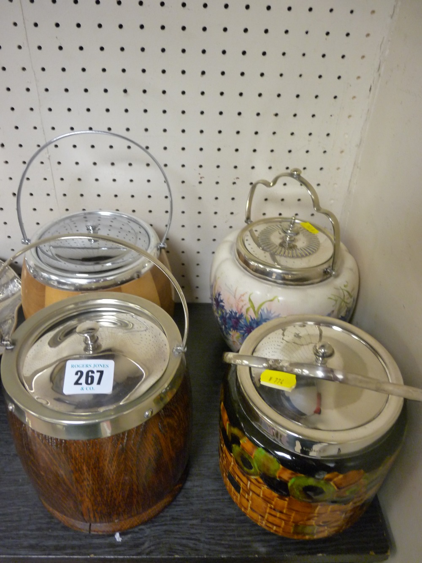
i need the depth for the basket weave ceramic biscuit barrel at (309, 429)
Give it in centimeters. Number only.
38
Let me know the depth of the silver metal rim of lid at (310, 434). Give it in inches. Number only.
15
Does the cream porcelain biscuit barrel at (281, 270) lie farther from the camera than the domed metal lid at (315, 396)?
Yes.
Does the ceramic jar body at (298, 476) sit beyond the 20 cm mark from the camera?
Yes.
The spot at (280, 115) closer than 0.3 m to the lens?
No.
